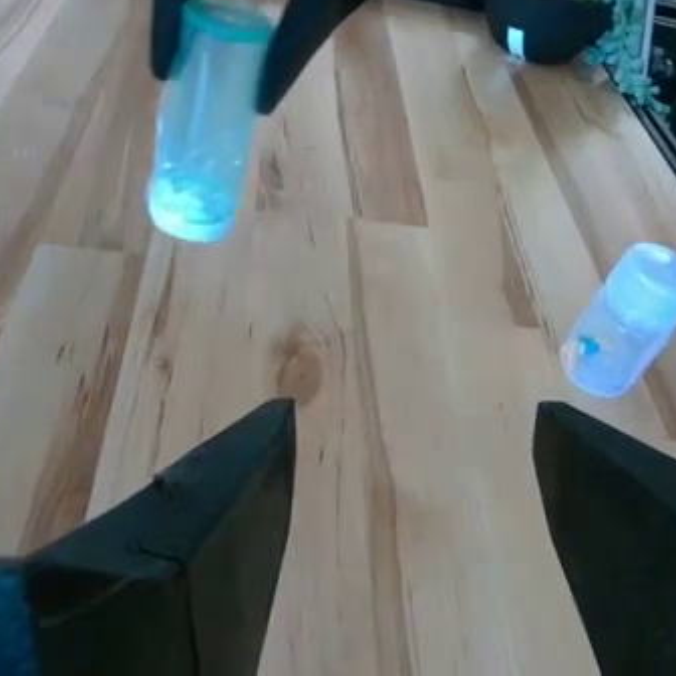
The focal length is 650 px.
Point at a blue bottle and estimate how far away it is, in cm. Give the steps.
Pixel: (652, 290)
Opposite edges: (595, 294), (662, 345)
Size in pixels = sqrt((662 - 595)^2 + (345 - 294)^2) = 84 px
Physical size ≈ 3.2 cm
Distance = focal length * physical size / size in pixels = 650 * 3.2 / 84 = 24.8 cm
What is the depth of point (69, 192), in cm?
29.1
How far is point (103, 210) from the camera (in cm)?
28.8
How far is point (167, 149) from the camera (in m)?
0.150
